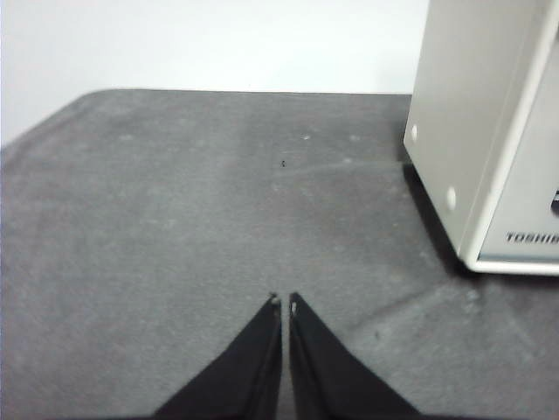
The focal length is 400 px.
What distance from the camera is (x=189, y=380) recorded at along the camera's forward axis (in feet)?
0.749

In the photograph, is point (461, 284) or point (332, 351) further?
point (461, 284)

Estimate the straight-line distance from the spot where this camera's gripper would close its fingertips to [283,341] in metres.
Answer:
0.109

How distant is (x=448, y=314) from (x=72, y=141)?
474 mm

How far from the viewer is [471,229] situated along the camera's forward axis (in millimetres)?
263

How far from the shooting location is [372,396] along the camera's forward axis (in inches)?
2.74

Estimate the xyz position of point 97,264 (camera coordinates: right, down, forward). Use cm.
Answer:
(-14.7, 4.2, 31.0)

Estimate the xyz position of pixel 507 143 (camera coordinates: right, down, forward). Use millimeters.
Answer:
(123, -38, 222)

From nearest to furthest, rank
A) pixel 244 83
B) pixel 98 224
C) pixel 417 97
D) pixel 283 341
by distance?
pixel 283 341, pixel 98 224, pixel 417 97, pixel 244 83

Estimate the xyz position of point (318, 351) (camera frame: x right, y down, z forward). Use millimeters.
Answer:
(7, 30, 84)

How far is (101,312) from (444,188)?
26.5cm

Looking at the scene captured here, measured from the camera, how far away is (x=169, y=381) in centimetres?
22.9

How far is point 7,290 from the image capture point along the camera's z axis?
28.6 centimetres

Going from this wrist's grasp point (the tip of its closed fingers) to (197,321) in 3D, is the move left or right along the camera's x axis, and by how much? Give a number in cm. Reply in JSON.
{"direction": "left", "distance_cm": 6.0}

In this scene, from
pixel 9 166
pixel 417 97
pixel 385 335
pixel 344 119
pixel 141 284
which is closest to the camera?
pixel 385 335

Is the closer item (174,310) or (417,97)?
(174,310)

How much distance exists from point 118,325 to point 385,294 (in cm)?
18.4

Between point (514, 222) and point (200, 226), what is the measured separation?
24.4cm

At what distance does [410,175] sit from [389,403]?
0.397 m

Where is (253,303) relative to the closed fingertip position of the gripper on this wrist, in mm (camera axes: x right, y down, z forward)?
(-24, 35, 155)

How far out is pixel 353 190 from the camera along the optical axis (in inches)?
16.17

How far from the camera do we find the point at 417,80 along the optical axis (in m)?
0.388

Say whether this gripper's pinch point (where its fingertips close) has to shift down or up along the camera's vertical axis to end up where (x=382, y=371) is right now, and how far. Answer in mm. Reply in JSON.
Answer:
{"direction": "down", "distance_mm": 65}

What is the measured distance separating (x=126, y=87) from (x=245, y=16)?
9.55 inches

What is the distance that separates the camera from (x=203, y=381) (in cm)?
7.5

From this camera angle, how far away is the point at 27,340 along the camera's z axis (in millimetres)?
250

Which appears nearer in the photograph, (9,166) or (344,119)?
(9,166)
